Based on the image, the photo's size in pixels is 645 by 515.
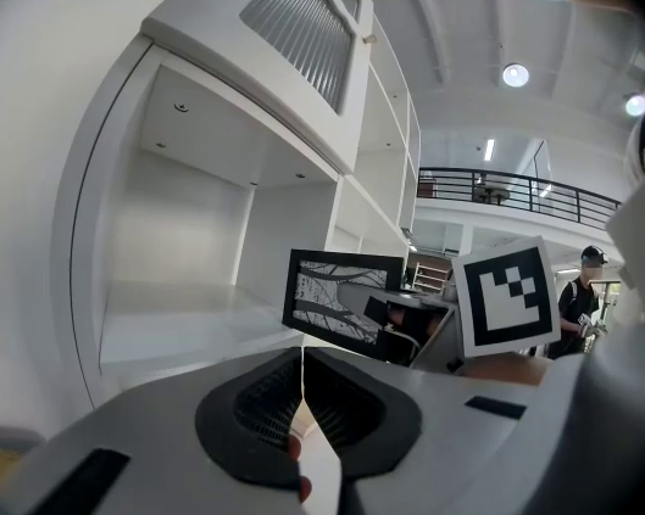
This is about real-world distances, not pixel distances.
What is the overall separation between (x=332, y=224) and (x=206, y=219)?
25.8 centimetres

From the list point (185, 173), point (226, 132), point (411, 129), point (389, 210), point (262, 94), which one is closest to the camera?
point (262, 94)

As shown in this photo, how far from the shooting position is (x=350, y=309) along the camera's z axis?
18.6 cm

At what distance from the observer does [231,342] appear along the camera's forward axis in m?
0.174

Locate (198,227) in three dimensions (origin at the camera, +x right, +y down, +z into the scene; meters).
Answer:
(-0.249, -0.062, 0.318)

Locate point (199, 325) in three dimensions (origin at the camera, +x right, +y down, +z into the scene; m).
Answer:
(-0.147, 0.084, 0.185)

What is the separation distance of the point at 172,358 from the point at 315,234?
0.794 ft

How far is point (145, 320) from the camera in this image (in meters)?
0.146

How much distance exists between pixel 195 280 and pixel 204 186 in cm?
19.7

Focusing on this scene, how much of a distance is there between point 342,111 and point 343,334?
299mm

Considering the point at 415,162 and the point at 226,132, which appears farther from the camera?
the point at 415,162

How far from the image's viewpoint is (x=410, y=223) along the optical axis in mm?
845

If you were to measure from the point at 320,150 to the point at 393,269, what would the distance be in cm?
17.4

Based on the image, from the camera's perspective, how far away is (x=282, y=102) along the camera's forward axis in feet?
0.476

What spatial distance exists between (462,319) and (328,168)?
238 mm

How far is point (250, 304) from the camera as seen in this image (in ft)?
0.999

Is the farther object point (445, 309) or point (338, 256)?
point (338, 256)

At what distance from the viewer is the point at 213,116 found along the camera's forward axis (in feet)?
0.451

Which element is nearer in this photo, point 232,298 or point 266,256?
point 232,298

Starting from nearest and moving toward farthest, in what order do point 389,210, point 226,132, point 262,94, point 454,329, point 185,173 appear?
point 454,329, point 262,94, point 226,132, point 185,173, point 389,210

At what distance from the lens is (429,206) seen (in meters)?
3.918

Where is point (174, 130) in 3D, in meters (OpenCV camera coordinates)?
(-0.177, -0.158, 0.156)

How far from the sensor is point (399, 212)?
24.23 inches
